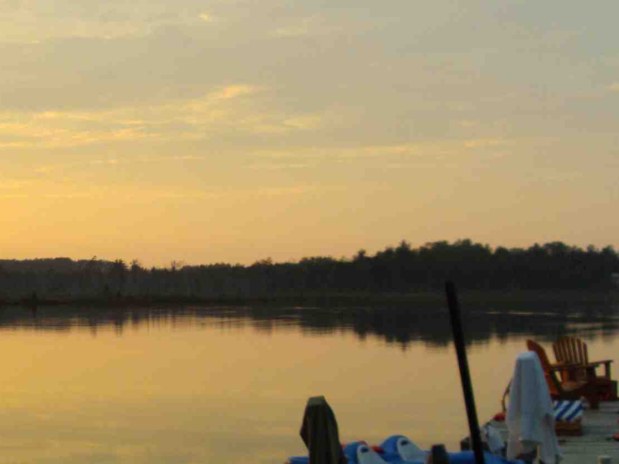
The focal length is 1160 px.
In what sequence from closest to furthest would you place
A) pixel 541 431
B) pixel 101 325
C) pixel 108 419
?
1. pixel 541 431
2. pixel 108 419
3. pixel 101 325

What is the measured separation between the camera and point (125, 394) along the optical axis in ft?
84.1

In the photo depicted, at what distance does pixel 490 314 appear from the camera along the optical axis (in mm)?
75408

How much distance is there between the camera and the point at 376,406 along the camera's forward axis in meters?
23.9

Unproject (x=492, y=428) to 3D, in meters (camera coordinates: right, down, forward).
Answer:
(2.45, 2.67, 16.07)

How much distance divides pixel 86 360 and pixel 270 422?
1579 centimetres

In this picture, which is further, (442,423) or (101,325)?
(101,325)

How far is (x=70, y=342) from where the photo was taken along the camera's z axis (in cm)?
4440

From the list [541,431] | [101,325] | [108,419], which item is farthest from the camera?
[101,325]

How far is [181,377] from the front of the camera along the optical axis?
97.6 feet

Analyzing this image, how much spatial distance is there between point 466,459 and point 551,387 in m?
4.76

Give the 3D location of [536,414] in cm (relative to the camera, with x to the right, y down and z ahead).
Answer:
(178, 145, 948)

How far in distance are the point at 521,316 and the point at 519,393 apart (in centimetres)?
6365

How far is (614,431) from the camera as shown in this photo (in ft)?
53.2

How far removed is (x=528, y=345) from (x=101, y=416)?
9727 millimetres

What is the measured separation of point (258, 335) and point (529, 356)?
40.3 m

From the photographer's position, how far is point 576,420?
16186 millimetres

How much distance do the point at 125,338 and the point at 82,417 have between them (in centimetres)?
2677

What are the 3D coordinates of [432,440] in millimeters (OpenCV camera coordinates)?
(1985, 3397, 19179)

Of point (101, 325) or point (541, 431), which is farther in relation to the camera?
point (101, 325)

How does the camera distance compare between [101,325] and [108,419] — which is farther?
[101,325]

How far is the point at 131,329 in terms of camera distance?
5685cm

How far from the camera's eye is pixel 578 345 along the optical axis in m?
20.4
